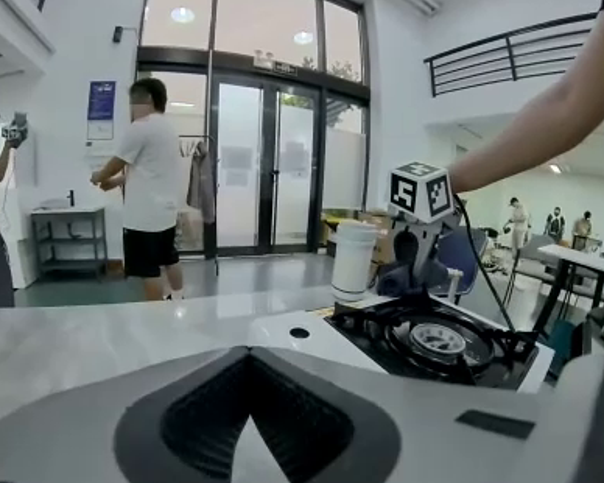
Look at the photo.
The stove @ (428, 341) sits 1 foot from the camera.
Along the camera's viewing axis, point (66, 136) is 5 feet out.
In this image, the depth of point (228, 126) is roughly 9 feet.
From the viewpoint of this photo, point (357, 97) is 11 feet away.
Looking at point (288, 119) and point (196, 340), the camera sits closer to point (196, 340).
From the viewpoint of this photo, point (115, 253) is 7 feet away.
